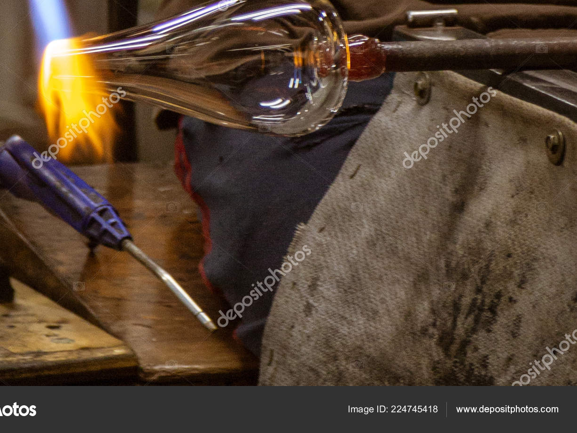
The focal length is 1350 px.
(1) What's the depth of the clear glass vessel in this frame?
1. 37.6 inches 2. 58.9 inches
Solution: 1
